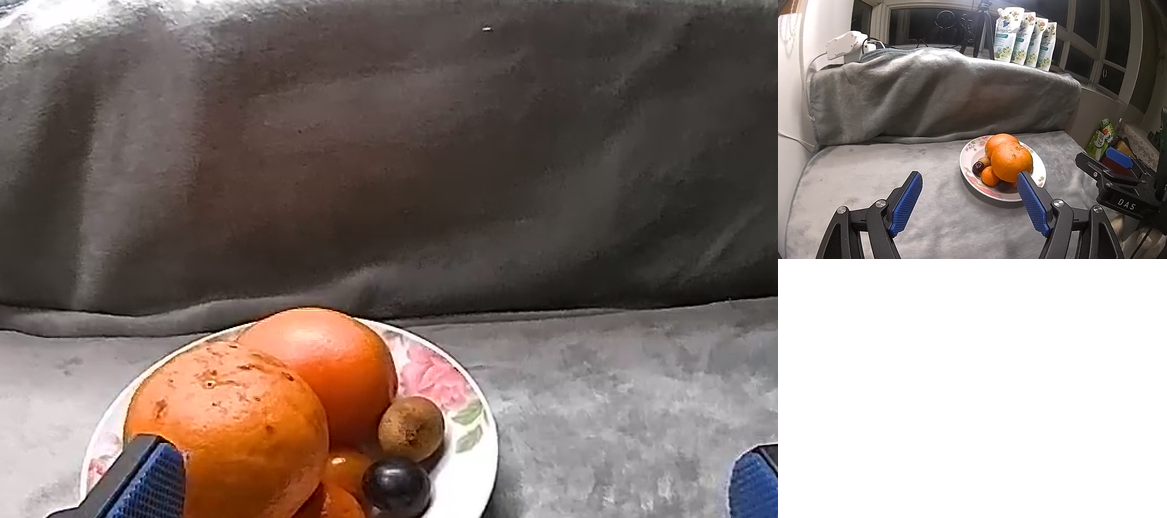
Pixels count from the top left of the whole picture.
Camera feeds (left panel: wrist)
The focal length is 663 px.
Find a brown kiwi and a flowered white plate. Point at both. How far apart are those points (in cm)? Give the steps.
Brown kiwi: at (412, 426), depth ~ 26.3 cm
Flowered white plate: at (468, 463), depth ~ 26.1 cm
Difference in the image plane ~ 2.7 cm
Depth difference = 26.3 - 26.1 = 0.2 cm
Straight-line distance = sqrt(difference in the image plane**2 + depth difference**2) = sqrt(2.7**2 + 0.2**2) = 2.7 cm
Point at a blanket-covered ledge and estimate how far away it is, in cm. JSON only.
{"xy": [342, 139], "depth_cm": 33.5}
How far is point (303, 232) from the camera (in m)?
0.364
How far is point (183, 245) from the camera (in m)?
0.361
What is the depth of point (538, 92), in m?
0.329
